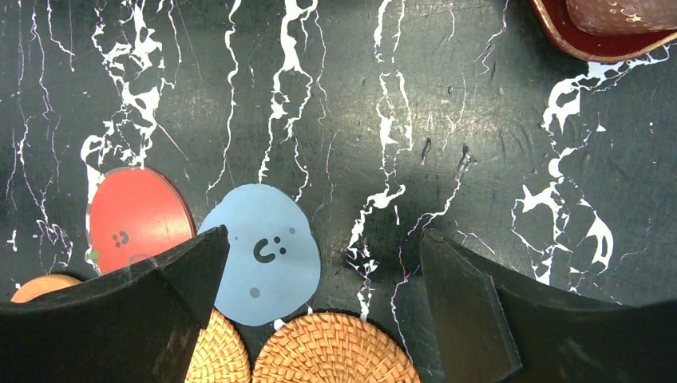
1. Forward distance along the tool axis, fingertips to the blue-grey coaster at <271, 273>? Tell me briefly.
Still 2 cm.
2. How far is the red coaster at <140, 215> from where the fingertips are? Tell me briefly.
About 15 cm from the red coaster at <140, 215>.
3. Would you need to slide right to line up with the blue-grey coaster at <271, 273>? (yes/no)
No.
